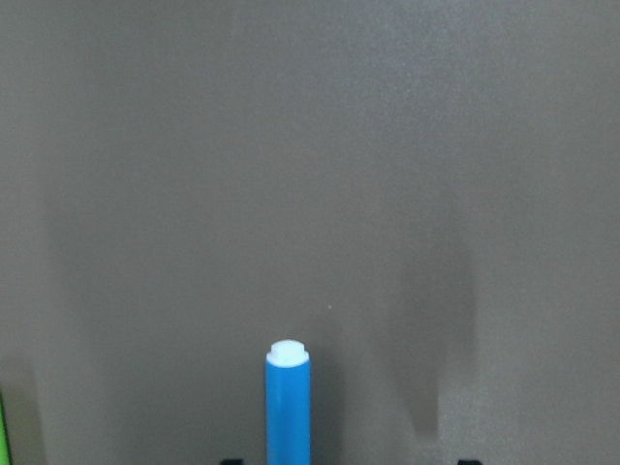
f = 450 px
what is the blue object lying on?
it's on a plain grey surface.
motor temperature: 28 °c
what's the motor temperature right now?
28 °c
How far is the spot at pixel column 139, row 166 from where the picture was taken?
Around 16.3 cm.
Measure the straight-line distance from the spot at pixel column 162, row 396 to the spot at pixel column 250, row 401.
About 3.3 cm.
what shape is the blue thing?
a long, thin cylinder
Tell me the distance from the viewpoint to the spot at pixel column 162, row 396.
Estimated at 16.6 cm.
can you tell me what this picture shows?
a grey surface with a blue pen-like object with a white end near the bottom and a bit of something green at the left edge.
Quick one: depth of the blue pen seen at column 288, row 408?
The camera is 14.4 cm from the blue pen seen at column 288, row 408.
